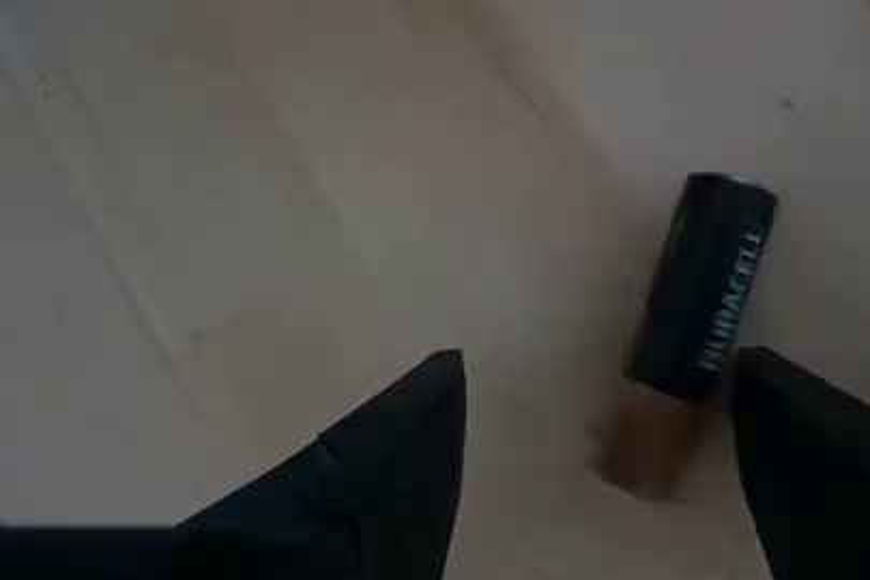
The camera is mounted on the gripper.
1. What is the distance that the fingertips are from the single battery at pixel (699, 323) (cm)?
2.2 cm
